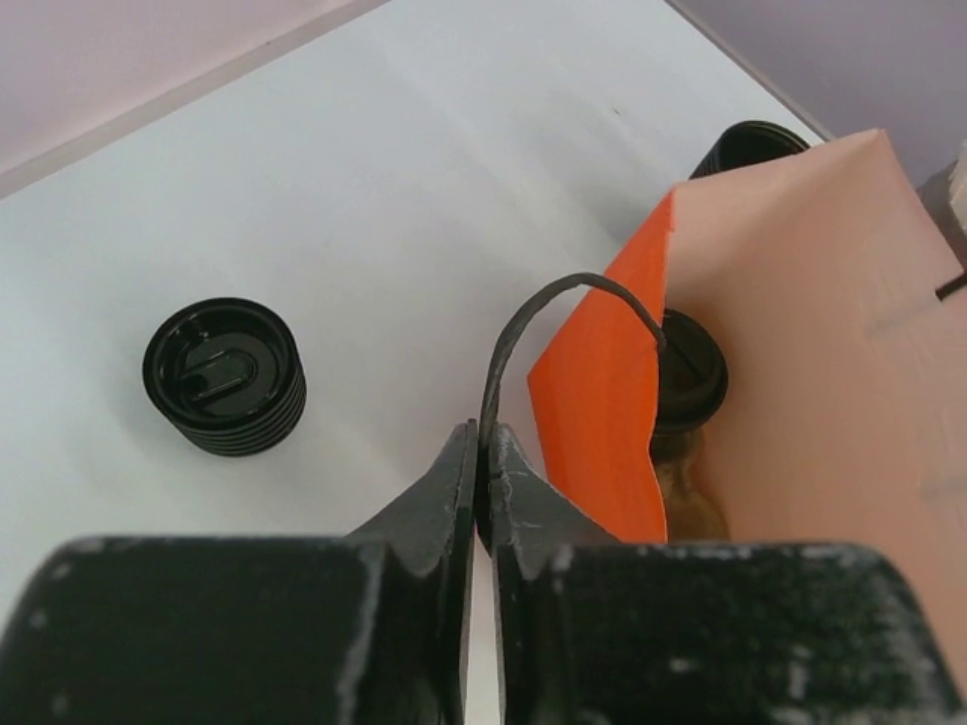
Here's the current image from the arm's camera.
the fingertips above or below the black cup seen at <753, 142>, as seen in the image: below
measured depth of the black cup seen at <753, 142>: 17.3 inches
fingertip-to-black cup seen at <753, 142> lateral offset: 7.9 inches to the right
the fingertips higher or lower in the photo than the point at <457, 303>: lower
